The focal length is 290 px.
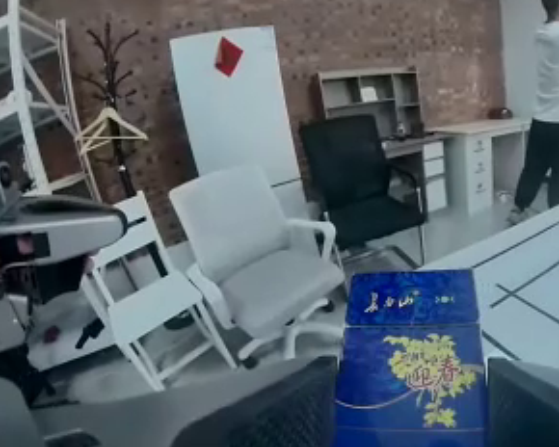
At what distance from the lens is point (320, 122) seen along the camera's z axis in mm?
1739

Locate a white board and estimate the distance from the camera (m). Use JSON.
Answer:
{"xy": [243, 122], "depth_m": 1.572}

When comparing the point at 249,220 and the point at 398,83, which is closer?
the point at 249,220

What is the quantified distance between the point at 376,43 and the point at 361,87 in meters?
0.43

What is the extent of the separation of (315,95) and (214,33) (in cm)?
97.1

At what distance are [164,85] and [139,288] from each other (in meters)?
1.41

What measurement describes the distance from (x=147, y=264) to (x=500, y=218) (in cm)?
275.8

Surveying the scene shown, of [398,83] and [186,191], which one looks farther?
[398,83]

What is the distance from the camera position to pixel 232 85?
4.943 ft

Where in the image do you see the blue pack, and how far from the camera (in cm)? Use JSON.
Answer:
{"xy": [409, 382], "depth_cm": 8.8}

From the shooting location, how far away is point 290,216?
1.74m

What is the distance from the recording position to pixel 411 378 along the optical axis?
88 mm

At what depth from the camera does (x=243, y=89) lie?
1521mm

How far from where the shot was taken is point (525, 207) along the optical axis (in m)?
1.56

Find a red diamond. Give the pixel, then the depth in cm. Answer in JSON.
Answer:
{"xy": [228, 52], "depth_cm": 145.1}

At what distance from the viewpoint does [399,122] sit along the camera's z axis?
2.21 m

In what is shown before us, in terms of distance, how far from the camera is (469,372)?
0.08 meters

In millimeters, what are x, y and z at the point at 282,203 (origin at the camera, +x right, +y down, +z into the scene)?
(14, -113, 1716)

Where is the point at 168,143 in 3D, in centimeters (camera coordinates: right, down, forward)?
(-77.9, -53.3, 211.6)

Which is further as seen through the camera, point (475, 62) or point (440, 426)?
point (475, 62)
